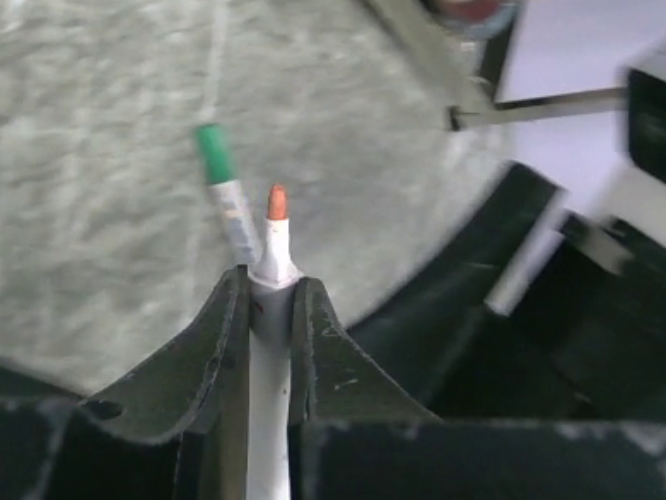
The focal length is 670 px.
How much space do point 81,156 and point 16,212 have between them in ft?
0.127

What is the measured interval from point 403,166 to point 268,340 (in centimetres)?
42.6

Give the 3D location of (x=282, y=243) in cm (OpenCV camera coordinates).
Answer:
(-1.1, -0.2, 14.2)

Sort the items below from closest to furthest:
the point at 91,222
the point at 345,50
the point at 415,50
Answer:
1. the point at 91,222
2. the point at 345,50
3. the point at 415,50

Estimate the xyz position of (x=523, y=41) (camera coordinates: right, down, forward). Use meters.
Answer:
(0.208, -0.228, 0.724)

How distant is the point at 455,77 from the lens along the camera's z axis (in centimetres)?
52.5

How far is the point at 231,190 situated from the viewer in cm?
34.9

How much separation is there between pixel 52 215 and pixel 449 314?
0.168 metres

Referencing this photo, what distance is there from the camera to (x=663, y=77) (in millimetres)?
197

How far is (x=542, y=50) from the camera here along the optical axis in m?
0.715

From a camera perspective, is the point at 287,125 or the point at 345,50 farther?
the point at 345,50

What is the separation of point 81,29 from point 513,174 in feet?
0.632

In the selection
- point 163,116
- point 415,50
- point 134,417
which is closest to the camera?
point 134,417

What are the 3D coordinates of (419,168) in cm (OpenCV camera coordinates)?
(6.9, -6.6, 53.7)

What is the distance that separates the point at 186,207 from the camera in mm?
337

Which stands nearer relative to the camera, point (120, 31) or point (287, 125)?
point (120, 31)

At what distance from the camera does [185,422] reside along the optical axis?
0.233 ft

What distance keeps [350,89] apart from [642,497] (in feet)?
1.445

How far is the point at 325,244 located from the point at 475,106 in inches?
8.44

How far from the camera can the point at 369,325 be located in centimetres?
22.0

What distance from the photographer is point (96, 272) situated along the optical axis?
29.4 centimetres

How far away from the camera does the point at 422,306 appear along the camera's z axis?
0.734 ft

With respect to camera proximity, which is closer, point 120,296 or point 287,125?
point 120,296
